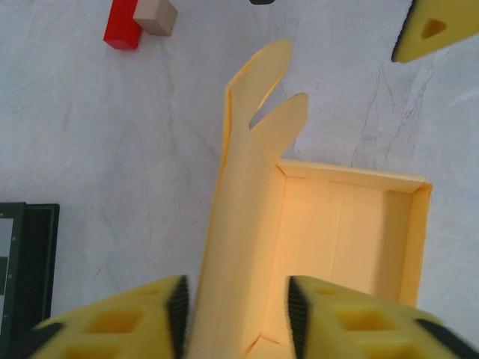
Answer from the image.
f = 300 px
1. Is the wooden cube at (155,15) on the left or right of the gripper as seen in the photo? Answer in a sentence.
The wooden cube at (155,15) is positioned to the gripper's left.
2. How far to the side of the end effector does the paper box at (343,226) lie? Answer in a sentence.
The lateral offset of the paper box at (343,226) from the gripper fingertips is 3.4 inches right.
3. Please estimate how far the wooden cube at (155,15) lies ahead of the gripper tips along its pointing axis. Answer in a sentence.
Ignoring sideways offset, the wooden cube at (155,15) is ahead of the fingertips along the tool axis by 10.9 inches.
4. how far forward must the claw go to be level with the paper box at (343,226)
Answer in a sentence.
The fingertips would come level with the paper box at (343,226) after a forward move of 5.1 inches.
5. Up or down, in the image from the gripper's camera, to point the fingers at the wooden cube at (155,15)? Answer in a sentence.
To be aimed dead at the wooden cube at (155,15), I should move in my camera view up.
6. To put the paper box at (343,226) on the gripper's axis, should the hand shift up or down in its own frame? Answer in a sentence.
In the tool frame, pointing straight at the paper box at (343,226) requires the gripper to move down.
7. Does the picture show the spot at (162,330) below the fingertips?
Yes.
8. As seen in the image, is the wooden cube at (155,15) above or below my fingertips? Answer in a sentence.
In the image, the wooden cube at (155,15) is above the fingertips.
